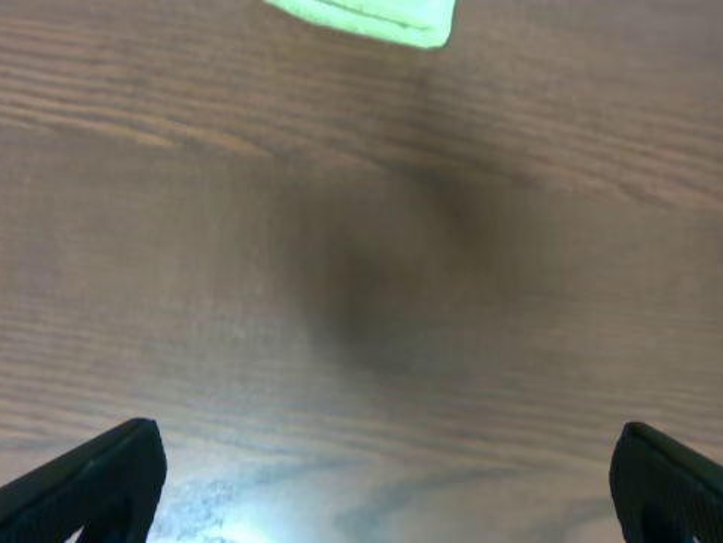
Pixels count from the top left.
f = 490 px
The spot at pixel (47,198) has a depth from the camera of 30.4 centimeters.
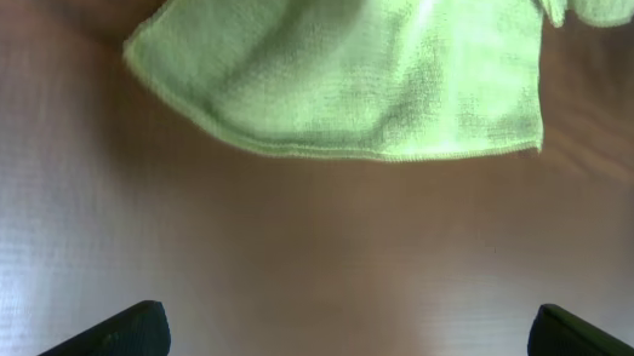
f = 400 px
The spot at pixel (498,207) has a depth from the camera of 30.7 centimeters.
